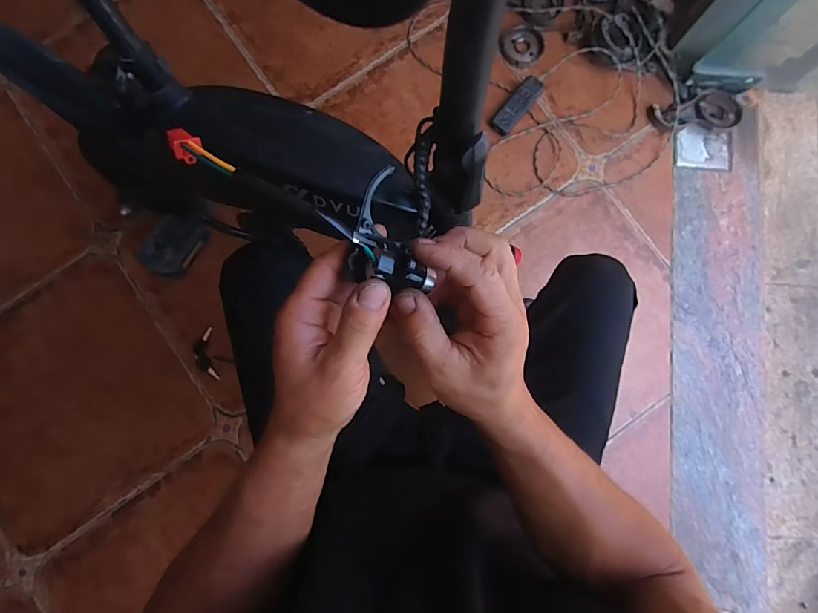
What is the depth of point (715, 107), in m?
0.972
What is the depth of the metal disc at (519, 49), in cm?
101.4
